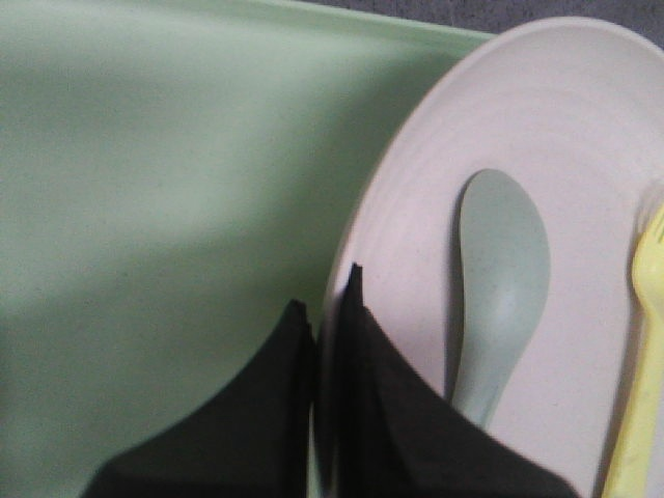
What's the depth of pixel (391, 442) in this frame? roughly 0.068 m
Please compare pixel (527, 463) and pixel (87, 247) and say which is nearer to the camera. pixel (527, 463)
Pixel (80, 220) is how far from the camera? roughly 0.150 m
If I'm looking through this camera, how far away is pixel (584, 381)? roughly 0.217 m
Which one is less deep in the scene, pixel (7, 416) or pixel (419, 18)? pixel (7, 416)
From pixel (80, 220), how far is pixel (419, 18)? roughly 0.176 m
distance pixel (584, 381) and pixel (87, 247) roughly 0.200 m
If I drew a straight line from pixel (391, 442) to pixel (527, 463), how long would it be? roughly 0.017 m
